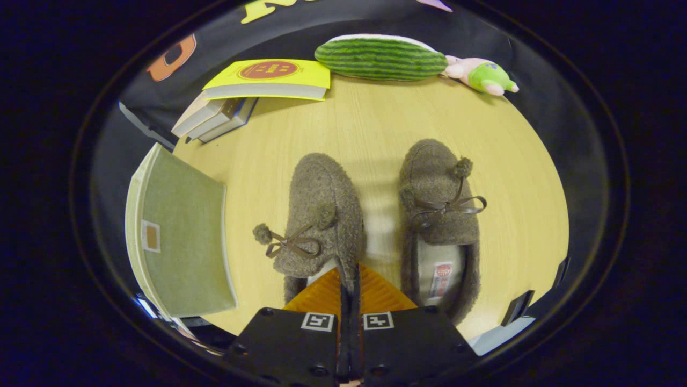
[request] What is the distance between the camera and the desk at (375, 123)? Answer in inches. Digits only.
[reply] 10.4
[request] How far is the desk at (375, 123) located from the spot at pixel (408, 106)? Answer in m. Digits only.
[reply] 0.090
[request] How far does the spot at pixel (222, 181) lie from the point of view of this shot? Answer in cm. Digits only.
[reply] 26.7
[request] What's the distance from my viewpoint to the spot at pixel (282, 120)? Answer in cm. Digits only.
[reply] 30.0
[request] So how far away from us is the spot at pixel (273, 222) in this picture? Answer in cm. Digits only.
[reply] 22.4
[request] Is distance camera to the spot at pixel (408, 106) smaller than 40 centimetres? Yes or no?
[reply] yes
